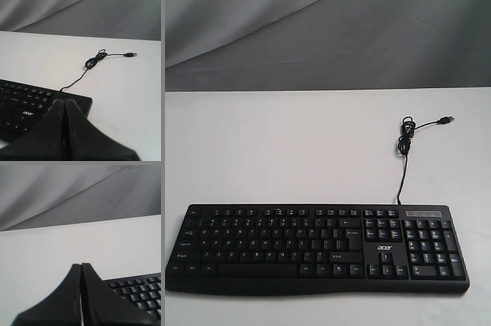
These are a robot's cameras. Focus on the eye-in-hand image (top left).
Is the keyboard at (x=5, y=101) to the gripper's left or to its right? Left.
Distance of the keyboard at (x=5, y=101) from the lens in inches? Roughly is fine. About 14 inches.
